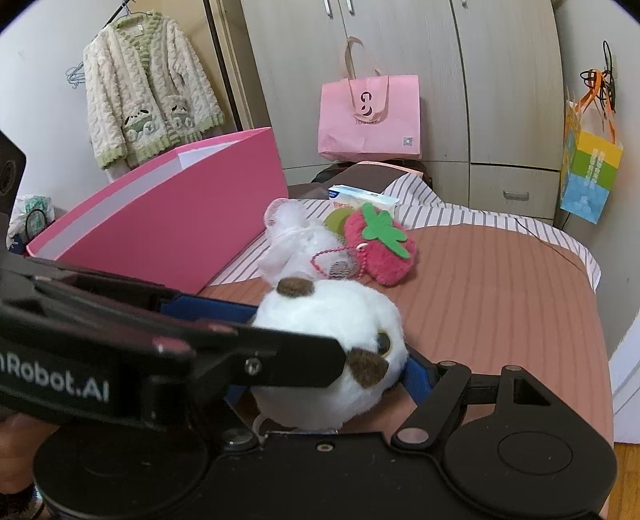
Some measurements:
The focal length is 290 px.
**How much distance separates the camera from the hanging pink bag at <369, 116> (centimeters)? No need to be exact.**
Approximately 78 centimeters

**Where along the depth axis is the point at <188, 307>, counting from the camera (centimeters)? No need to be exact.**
Approximately 14 centimeters

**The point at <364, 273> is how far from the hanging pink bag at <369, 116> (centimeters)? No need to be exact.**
Approximately 74 centimeters

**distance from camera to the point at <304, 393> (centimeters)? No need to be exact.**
Approximately 10 centimeters

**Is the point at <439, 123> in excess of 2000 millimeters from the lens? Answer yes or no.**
No

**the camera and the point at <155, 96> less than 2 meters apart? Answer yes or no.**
Yes

